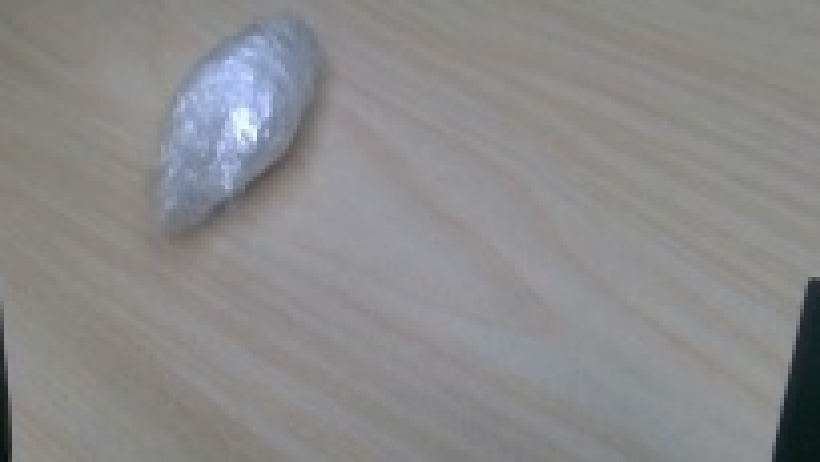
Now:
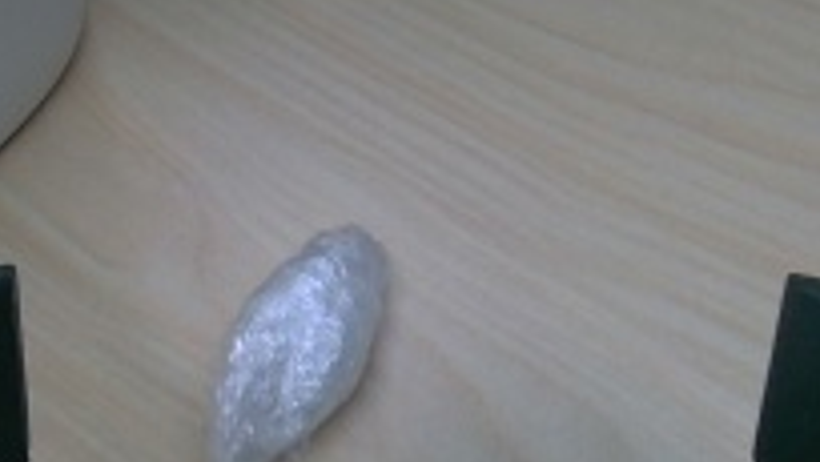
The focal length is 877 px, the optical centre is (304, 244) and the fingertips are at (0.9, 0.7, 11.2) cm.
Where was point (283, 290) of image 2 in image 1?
[224, 60]
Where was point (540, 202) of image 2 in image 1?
[460, 5]
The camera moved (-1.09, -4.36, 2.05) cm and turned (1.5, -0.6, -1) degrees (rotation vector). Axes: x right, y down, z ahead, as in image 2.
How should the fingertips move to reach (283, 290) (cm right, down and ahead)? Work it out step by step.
In image 1: (224, 60)
Lens distortion: small
Corrected for the turn = (224, 60) rotated by (-1.5, 0.6, 1) degrees = (237, 83)
Disparity in y = 83 − 290 = -207 px
Pixels from centre = 83 − 244 = -161 px
Depth = (focal length × move down − pixels from centre × move ahead) / disparity = (877 × (-4.36) − (-161) × 2.05) / (-207) = (-3823.72 − (-330.05)) / (-207) = -3493.67 / (-207) = 16.9 cm
Right of the camera = (x − centre x) × depth / focal length = (283 − 304) × 16.9 / 877 = -0.4 cm
Down from the camera = (y − centre y) × depth / focal length = (290 − 244) × 16.9 / 877 = 0.9 cm
From the fingertips = (right, down, depth) − fingertips = (-0.4, 0.9, 16.9) − (0.9, 0.7, 11.2) = (-1.3, 0.2, 5.7) cm
Is that point where the fingertips would close? no
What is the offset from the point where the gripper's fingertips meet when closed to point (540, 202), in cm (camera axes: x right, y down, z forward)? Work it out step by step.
In image 1: (460, 5)
Lens distortion: small
Corrected for the turn = (460, 5) rotated by (-1.5, 0.6, 1) degrees = (472, 32)
Disparity in y = 32 − 202 = -170 px
Pixels from centre = 32 − 244 = -212 px
Depth = (focal length × move down − pixels from centre × move ahead) / disparity = (877 × (-4.36) − (-212) × 2.05) / (-170) = (-3823.72 − (-434.6)) / (-170) = -3389.12 / (-170) = 19.9 cm
Right of the camera = (x − centre x) × depth / focal length = (540 − 304) × 19.9 / 877 = 5.4 cm
Down from the camera = (y − centre y) × depth / focal length = (202 − 244) × 19.9 / 877 = -1.0 cm
From the fingertips = (right, down, depth) − fingertips = (5.4, -1.0, 19.9) − (0.9, 0.7, 11.2) = (4.5, -1.7, 8.7) cm
Is that point where the fingertips would close? no
